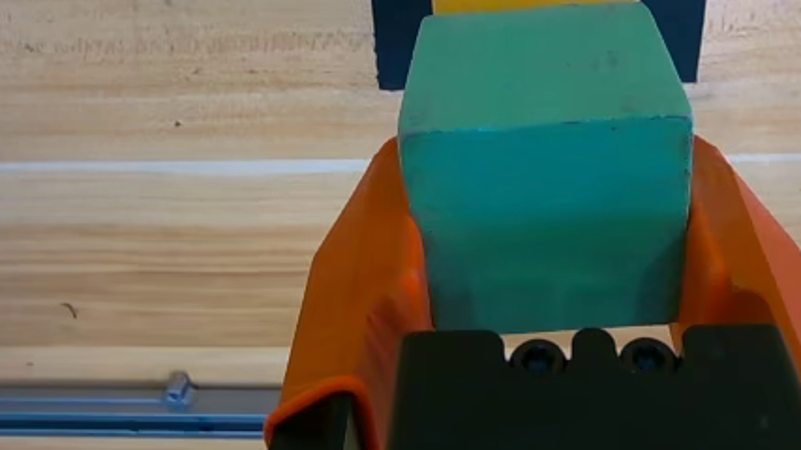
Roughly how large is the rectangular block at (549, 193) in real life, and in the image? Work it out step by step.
True size: about 5.5 cm
Opposite edges: (537, 9), (558, 329)
Apparent size = sqrt((558 - 537)^2 + (329 - 9)^2) = 321 px
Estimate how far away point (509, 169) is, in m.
0.108
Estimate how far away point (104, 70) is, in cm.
24.1
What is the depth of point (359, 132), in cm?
25.0
